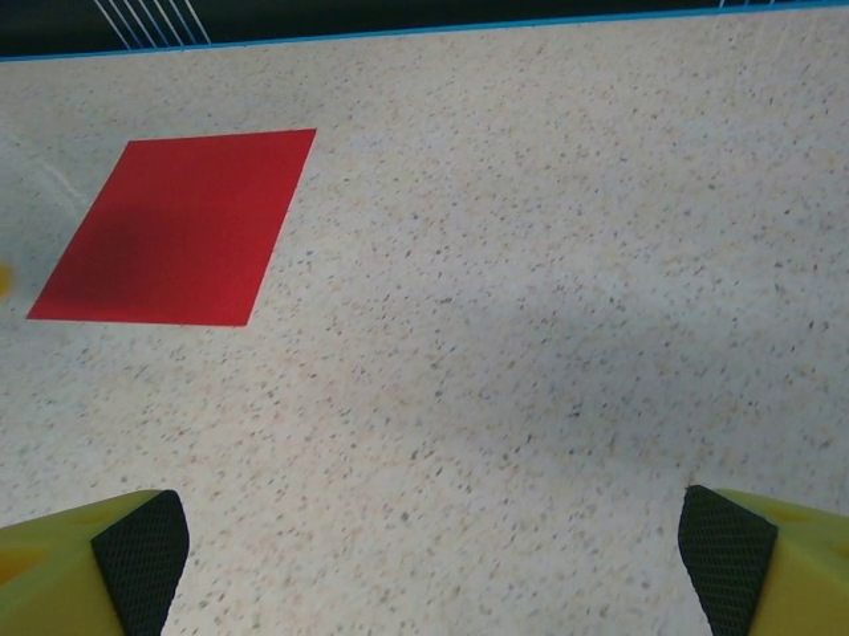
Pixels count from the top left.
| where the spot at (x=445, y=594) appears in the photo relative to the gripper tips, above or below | Below. |
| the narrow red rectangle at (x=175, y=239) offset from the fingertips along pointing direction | 0.317 metres. |
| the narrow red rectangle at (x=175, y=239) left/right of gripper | Left. |
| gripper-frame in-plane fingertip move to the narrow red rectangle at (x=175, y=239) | 0.196 metres to the left and 0.046 metres down. |
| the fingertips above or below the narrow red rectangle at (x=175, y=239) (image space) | Below. |
